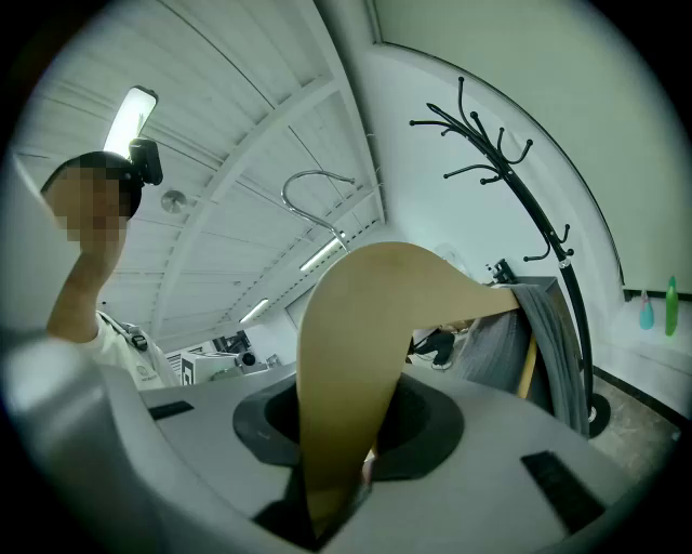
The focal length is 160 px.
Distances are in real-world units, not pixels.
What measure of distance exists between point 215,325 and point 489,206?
225.35 inches

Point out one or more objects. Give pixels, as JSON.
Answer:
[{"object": "coat rack", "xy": [520, 183]}, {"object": "metal hook", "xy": [284, 196]}, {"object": "wooden hanger", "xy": [362, 356]}]

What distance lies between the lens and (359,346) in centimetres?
7.0

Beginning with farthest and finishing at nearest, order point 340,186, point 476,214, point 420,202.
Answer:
point 340,186 → point 420,202 → point 476,214

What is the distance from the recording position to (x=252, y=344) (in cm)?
520.4

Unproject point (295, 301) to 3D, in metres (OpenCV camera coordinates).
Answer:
(-1.716, 0.824, 5.217)

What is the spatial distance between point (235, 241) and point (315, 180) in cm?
142.4

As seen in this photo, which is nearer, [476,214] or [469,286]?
[469,286]

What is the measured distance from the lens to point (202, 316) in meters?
2.904

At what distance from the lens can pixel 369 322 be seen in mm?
72

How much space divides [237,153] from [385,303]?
1.698 m

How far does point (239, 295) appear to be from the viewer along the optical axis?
3.492 metres

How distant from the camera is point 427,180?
136.8 centimetres

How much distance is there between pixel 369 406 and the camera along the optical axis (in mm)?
68

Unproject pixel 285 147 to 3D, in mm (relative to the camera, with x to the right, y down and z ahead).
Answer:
(-614, -1281, 1323)

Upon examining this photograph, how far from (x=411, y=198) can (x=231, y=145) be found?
2.136 m

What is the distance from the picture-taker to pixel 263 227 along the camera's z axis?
7.208 feet

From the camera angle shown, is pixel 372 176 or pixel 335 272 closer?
pixel 335 272
